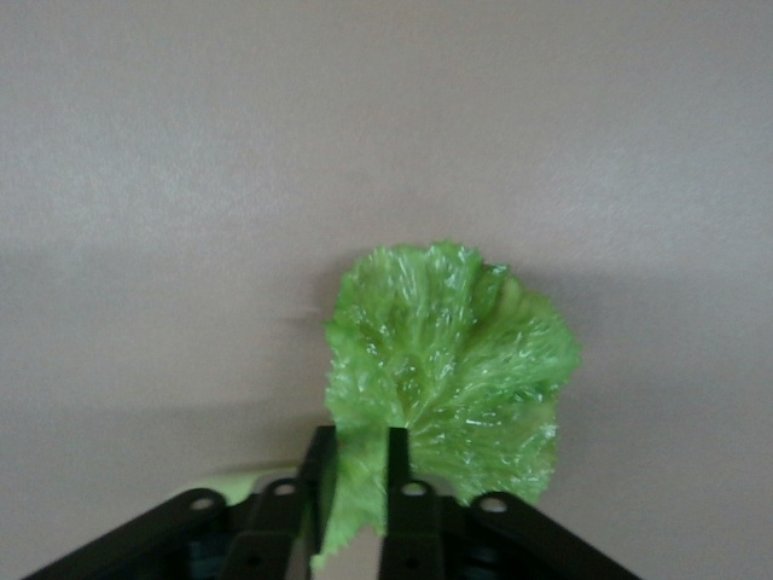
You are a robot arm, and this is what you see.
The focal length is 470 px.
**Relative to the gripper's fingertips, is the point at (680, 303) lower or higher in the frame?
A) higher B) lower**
A) higher

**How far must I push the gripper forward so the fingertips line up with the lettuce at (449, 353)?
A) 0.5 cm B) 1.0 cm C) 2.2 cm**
C) 2.2 cm

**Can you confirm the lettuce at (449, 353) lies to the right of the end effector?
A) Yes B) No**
A) Yes

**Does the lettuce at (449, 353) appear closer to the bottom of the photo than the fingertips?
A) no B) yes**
A) no

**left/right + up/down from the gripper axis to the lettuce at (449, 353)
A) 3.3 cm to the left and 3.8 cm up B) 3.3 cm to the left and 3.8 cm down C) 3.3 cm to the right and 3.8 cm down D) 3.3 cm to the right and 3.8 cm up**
D) 3.3 cm to the right and 3.8 cm up

